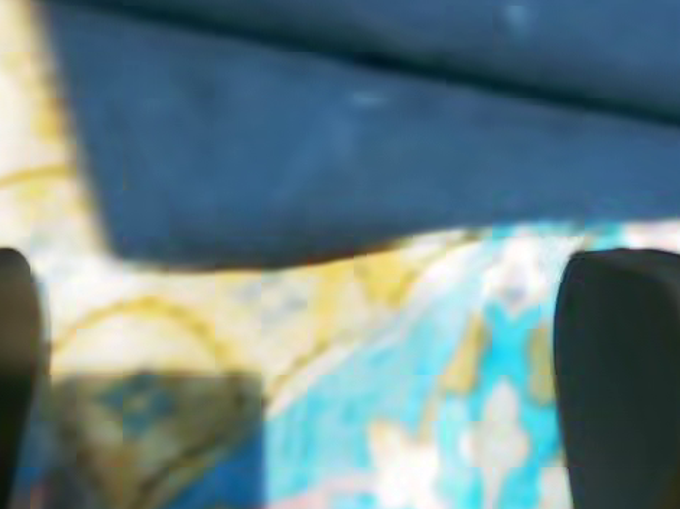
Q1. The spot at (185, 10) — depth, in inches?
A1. It's roughly 5.4 in from the lens.

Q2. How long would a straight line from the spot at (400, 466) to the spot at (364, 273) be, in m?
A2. Somewhere around 0.034 m.

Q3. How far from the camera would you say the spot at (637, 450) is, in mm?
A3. Roughly 77 mm from the viewpoint.

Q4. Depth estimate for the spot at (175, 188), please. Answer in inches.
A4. Roughly 5.2 in from the viewpoint.

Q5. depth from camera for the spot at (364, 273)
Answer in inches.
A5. 5.3 in.

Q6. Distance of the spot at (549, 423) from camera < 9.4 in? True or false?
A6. True

